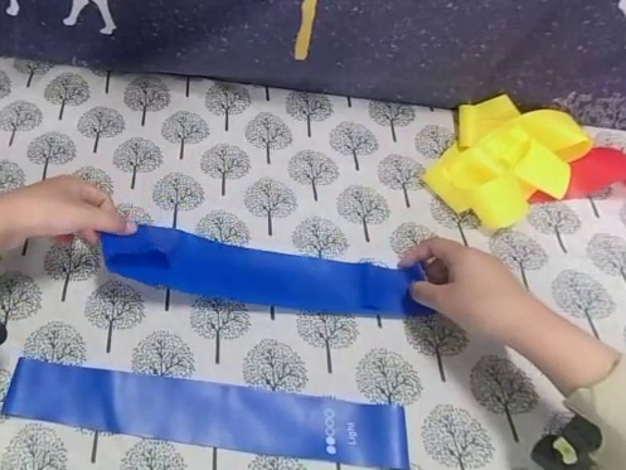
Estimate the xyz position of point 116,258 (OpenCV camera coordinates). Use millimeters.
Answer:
(-150, 22, 439)

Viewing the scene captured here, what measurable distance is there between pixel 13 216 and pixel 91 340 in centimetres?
14.1

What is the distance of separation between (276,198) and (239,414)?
0.724ft

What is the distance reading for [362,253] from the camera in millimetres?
557

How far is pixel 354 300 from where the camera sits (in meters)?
0.527

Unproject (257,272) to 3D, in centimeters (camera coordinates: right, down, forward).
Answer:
(-5.0, 3.6, 52.5)

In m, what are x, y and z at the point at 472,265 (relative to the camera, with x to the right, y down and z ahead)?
(0.115, 0.024, 0.485)

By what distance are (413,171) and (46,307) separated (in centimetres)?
37.8

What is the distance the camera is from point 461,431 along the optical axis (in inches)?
19.37

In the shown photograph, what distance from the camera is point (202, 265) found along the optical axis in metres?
0.514

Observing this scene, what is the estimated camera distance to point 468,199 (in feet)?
1.903

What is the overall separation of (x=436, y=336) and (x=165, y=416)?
231 mm

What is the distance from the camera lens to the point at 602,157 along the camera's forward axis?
66.4 centimetres

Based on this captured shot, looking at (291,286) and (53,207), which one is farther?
(291,286)

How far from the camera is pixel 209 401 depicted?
459 mm

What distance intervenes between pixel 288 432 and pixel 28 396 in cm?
19.8

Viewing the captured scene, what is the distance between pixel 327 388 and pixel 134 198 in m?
0.251

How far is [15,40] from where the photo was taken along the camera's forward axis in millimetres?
571

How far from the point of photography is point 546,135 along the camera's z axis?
628 mm
